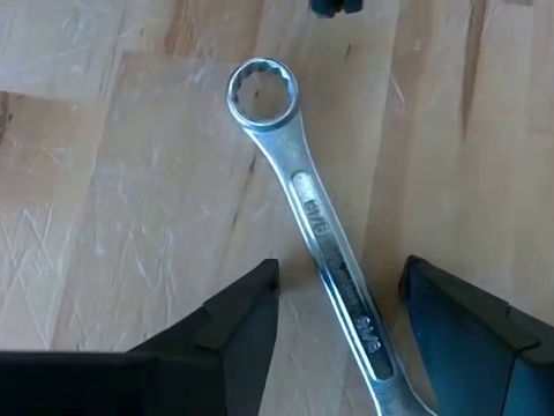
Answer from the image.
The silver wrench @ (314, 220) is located 2 centimeters from the end effector's fingertips.
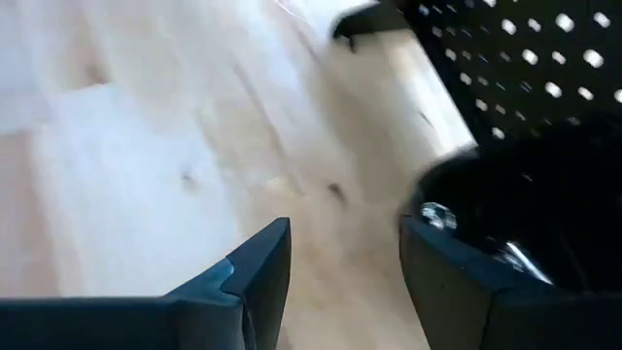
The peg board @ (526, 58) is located 18 centimeters from the end effector's fingertips.
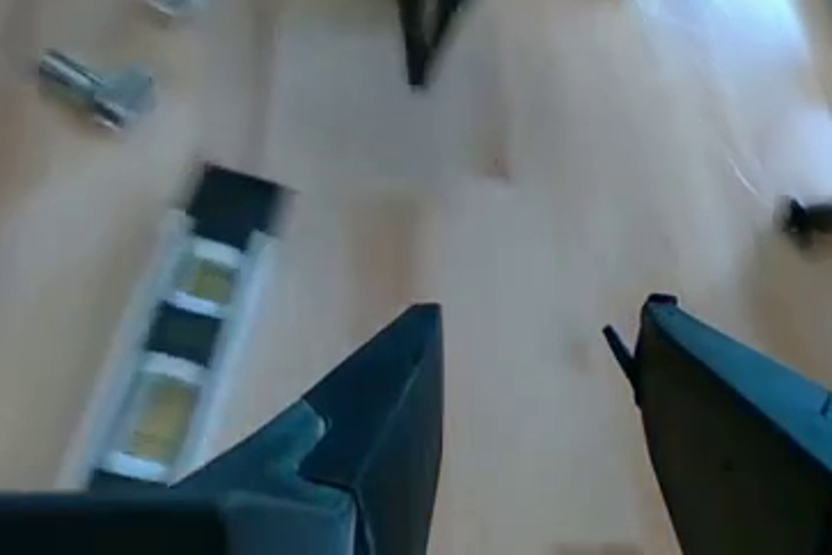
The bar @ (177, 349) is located 21 centimeters from the end effector's fingertips.
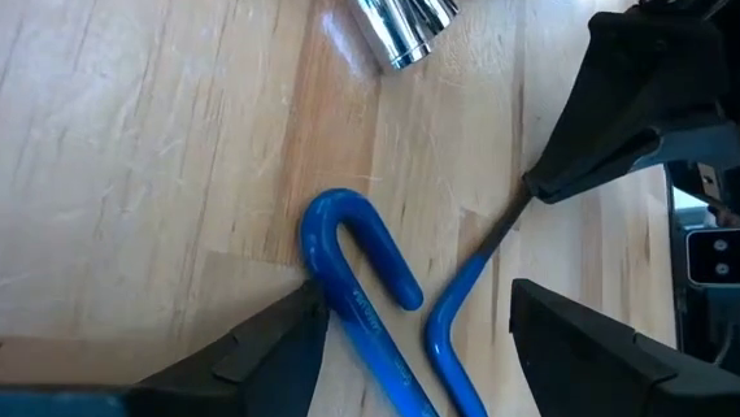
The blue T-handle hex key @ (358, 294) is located 2 centimeters from the end effector's fingertips.
